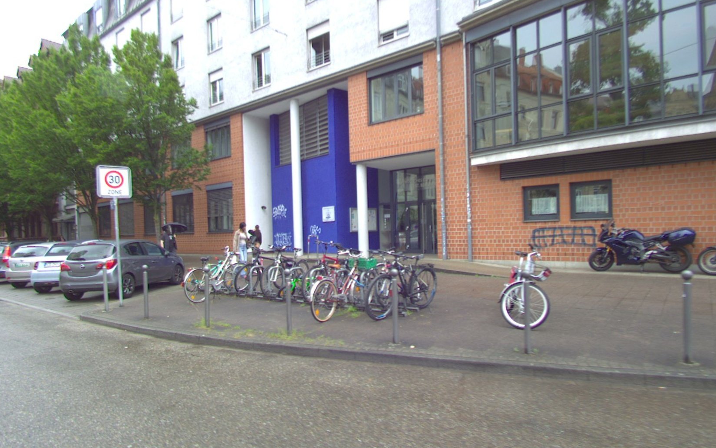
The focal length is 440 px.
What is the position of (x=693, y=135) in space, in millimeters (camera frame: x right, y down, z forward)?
(7861, -2020, 10869)

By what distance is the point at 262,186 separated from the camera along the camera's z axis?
22.1 meters

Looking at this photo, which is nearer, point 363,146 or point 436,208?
point 436,208

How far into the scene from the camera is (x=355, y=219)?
18679mm

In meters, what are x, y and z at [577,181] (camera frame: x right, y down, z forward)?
(6.01, -1.13, 12.46)

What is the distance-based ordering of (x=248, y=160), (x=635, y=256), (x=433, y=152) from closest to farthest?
(x=635, y=256), (x=433, y=152), (x=248, y=160)

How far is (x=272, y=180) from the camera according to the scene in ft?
70.9

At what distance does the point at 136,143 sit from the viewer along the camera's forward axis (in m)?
17.4

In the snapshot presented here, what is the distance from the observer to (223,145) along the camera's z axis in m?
23.0

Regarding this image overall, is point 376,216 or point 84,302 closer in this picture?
point 84,302

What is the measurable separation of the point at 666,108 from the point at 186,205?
21.9m

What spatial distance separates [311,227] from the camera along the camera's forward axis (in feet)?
63.2

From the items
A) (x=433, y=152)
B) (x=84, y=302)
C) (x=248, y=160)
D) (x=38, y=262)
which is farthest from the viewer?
(x=248, y=160)

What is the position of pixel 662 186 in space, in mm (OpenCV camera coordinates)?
(7427, -894, 11248)

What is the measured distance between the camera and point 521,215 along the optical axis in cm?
1322

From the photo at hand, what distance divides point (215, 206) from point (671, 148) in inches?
756

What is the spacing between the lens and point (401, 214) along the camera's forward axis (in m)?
19.5

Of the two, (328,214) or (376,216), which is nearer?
(328,214)

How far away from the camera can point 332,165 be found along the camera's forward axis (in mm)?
18082

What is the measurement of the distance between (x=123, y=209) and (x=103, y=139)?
1284 centimetres

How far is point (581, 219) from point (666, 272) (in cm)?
252

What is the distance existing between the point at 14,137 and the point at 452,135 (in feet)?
79.4

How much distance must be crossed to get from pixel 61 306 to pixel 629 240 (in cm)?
1336
